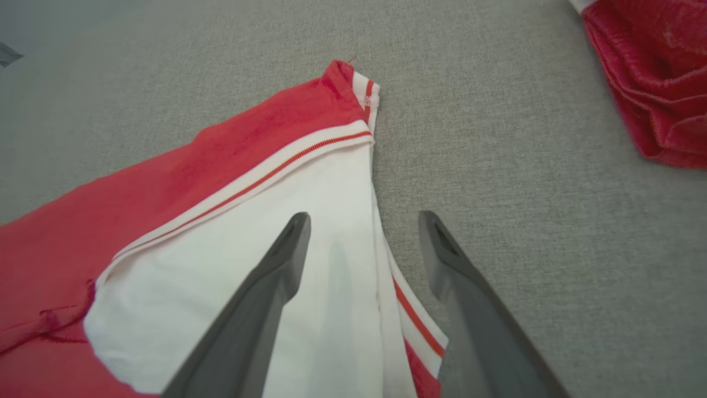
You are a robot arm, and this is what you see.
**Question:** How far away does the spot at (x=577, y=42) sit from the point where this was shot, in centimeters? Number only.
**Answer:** 15.3

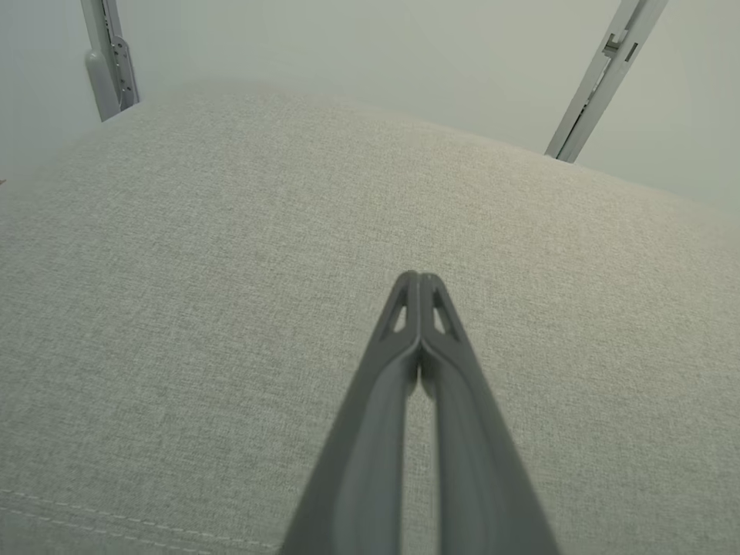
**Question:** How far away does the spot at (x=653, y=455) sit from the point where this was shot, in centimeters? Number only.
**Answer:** 21.0

